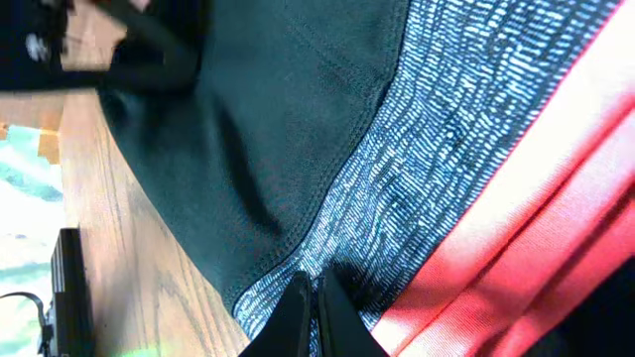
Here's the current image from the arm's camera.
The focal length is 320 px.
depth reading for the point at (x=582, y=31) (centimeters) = 6.6
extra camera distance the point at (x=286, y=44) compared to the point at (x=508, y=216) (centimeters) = 6.5
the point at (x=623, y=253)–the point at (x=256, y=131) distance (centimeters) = 12.9
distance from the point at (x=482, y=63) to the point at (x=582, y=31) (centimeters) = 1.9
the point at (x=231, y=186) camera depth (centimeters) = 15.2
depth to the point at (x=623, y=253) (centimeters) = 6.9
